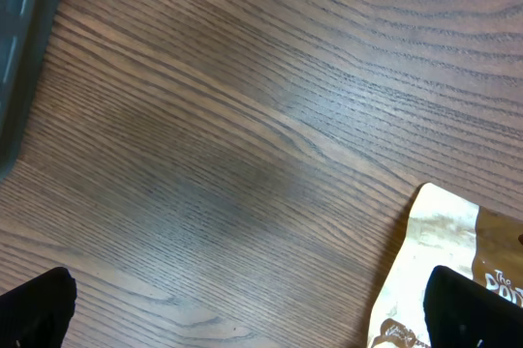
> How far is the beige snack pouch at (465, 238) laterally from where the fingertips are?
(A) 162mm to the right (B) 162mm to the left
A
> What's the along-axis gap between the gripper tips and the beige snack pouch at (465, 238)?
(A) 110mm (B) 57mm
A
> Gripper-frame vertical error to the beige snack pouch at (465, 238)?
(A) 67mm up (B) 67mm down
B
